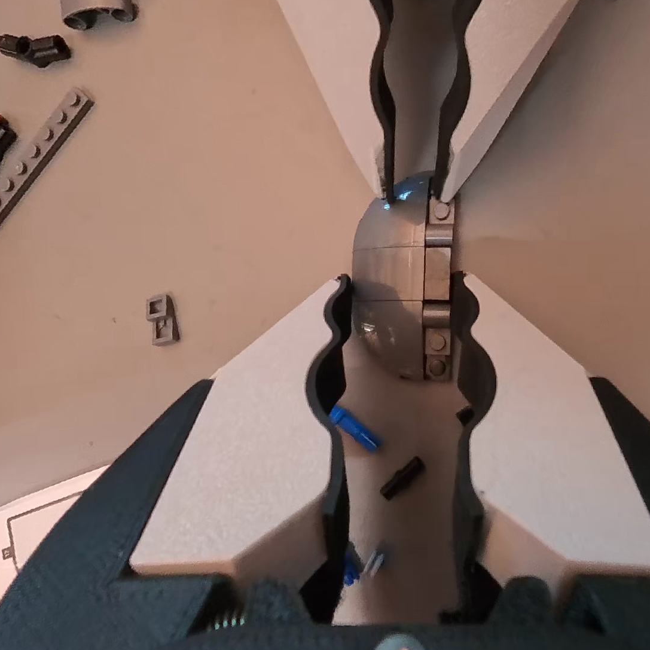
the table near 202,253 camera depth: 17.8 cm.
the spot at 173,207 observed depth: 18.2 cm.
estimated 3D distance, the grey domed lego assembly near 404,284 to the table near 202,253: 7.5 cm.
